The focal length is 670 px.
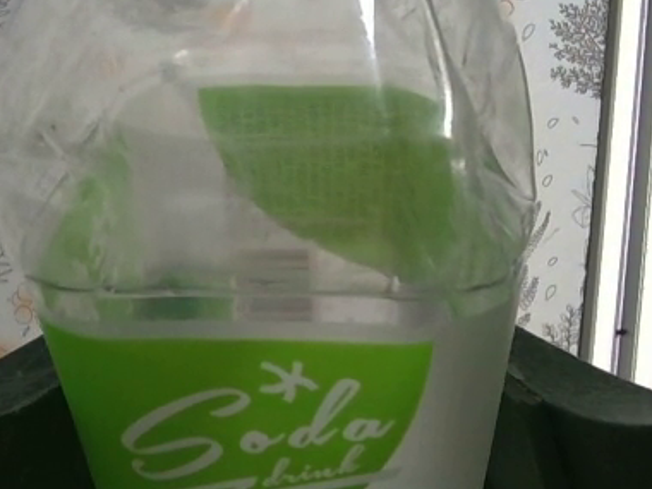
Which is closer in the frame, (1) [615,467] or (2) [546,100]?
(1) [615,467]

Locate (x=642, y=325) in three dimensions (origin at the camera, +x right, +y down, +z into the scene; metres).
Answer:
(0.136, 0.034, 0.299)

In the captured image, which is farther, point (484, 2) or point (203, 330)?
point (484, 2)

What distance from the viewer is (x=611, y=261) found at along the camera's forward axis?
11.68 inches

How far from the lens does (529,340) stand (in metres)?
0.100

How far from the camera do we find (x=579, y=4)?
0.286 metres

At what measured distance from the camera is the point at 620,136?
291mm

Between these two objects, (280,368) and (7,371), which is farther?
(7,371)

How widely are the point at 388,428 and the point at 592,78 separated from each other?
0.261 meters

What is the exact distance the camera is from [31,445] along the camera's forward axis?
72 mm

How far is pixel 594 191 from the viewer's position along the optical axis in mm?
294

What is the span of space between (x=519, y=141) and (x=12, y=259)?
0.765ft

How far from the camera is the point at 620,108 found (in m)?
0.290

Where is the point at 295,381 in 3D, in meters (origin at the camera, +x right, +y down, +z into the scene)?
(-0.003, 0.013, 0.065)

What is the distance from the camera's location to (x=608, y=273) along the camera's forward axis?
29.7cm

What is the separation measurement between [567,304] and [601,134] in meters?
0.074

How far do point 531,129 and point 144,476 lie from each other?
0.257 metres

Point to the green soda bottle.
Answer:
[280,292]
